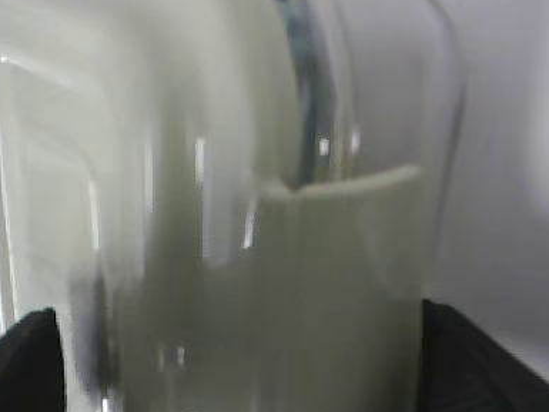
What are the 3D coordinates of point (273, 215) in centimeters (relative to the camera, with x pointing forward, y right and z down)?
(8.8, 0.0, 0.1)

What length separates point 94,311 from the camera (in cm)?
11.6

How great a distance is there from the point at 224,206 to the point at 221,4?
2.5 centimetres

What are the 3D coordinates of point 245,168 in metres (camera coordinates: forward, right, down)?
(0.086, -0.004, -0.005)

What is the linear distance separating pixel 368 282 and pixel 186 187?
29 millimetres

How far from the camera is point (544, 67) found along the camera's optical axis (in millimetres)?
107

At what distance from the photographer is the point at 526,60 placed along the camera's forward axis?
0.109m

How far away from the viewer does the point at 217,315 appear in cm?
9.5

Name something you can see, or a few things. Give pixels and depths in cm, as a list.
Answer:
- box (210, 251): 9.2 cm

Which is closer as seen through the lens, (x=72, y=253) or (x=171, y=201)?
(x=171, y=201)

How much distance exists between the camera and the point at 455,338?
0.104 m

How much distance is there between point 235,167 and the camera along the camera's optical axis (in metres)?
0.087

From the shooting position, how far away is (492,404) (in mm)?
89

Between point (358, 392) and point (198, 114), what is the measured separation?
0.048m

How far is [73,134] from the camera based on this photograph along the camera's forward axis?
108mm
